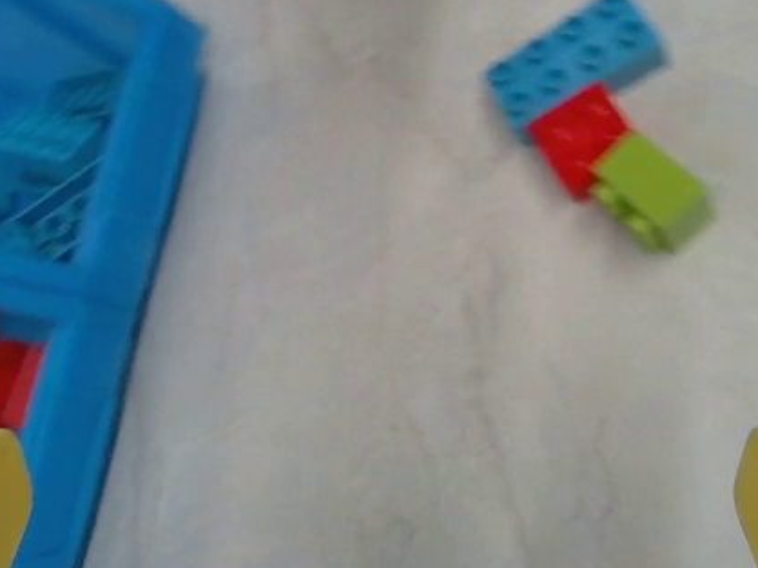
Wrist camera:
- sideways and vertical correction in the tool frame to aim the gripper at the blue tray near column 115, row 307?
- left by 12.2 cm, then down by 11.9 cm
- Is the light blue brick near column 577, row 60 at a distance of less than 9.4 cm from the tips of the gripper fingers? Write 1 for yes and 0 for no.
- 0
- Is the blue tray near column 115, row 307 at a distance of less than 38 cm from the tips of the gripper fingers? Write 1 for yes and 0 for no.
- 1
